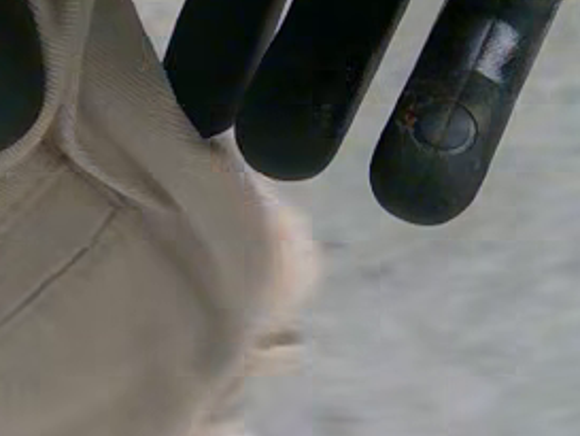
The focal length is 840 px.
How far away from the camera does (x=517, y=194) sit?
2.090 feet

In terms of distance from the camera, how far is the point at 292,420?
68.2 cm

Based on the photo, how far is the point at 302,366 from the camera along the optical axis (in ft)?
2.237

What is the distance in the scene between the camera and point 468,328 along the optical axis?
0.645 m

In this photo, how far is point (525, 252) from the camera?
2.083 feet

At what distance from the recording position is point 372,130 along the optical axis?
668 millimetres

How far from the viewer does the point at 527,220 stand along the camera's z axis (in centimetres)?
63.5

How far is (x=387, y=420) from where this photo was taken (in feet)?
2.167

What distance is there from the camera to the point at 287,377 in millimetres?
685

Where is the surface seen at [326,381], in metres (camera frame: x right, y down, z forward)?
(0.027, 0.129, 0.675)
